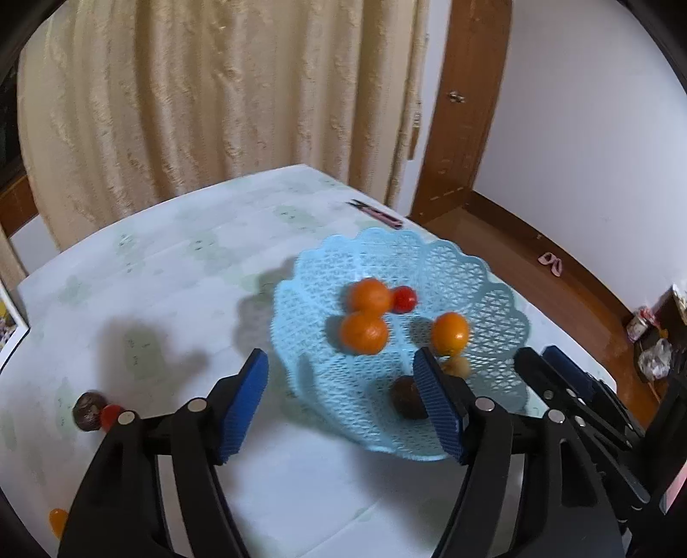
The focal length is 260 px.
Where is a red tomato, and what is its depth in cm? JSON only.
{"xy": [404, 295], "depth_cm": 24.4}
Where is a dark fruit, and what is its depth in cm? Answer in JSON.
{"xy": [406, 400], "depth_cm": 16.6}
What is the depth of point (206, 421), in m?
0.066
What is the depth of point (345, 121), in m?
0.708
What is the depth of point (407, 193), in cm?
144.3
